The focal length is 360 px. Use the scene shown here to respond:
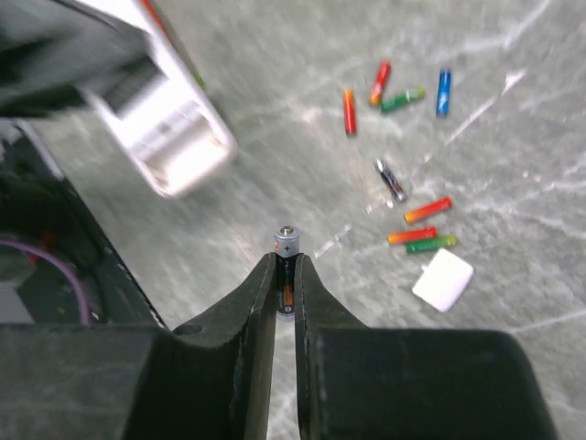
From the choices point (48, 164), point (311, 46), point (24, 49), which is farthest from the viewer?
point (48, 164)

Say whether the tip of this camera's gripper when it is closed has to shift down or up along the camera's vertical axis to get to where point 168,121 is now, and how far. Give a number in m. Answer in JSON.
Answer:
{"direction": "up", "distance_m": 0.070}

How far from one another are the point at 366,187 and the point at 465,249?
0.106 meters

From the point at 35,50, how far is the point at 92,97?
0.106 ft

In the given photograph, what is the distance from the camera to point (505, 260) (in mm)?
315

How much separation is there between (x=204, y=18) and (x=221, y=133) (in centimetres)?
29.8

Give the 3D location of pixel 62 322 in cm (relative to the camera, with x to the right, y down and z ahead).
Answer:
(-26.5, 11.6, 39.8)

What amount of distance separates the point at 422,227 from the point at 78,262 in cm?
37.3

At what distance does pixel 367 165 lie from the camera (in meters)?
0.352

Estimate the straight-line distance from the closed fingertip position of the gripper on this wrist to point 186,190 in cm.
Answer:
8.6

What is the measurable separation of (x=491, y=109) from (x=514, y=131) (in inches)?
1.14

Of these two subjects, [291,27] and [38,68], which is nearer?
[38,68]

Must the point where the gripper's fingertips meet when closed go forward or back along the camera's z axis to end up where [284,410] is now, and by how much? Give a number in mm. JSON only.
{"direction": "back", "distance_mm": 85}

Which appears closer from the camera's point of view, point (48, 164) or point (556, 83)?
point (556, 83)

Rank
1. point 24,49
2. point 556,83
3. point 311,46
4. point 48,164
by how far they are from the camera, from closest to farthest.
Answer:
1. point 24,49
2. point 556,83
3. point 311,46
4. point 48,164

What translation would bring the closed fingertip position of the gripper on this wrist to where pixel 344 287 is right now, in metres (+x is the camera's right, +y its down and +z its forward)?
(0.048, 0.047, 0.193)

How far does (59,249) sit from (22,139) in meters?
0.153

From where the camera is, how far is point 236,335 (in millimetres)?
67

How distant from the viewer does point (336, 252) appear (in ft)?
1.142

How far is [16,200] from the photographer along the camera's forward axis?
365 mm

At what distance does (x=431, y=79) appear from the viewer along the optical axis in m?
0.349

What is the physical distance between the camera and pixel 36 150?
43.7cm

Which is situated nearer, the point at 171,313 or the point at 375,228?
the point at 375,228

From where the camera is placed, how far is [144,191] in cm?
40.3

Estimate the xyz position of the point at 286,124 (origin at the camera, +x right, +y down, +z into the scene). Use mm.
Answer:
(-14, -98, 376)

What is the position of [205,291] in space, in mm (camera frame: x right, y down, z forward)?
(-97, 75, 372)

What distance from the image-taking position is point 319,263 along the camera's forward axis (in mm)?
351
